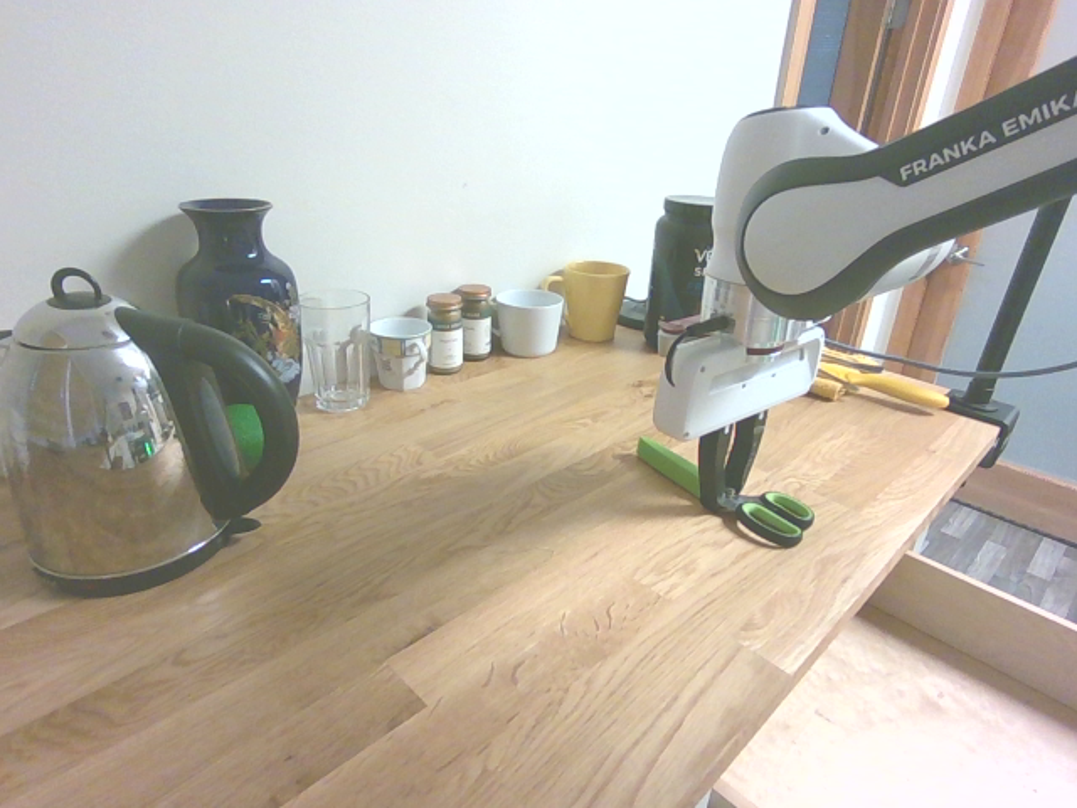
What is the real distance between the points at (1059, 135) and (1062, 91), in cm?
1.9
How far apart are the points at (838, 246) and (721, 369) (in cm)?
17.6
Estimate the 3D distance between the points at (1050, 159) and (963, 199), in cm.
3.8
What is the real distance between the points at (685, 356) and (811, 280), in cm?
14.1
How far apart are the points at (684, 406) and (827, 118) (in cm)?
23.5
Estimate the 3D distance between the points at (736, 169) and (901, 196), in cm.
16.7
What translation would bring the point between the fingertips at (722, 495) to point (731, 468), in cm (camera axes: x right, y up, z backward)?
1.1, 2.6, -0.8
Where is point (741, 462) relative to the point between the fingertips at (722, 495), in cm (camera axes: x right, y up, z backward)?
1.7, 3.3, 0.4
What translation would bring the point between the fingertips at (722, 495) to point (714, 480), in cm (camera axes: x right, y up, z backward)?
-1.9, 1.9, 3.8
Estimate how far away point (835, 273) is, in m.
0.388
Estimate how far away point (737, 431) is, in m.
0.636
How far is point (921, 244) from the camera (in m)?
0.362
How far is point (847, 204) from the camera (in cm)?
37.5
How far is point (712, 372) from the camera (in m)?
0.538
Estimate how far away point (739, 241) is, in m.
0.433
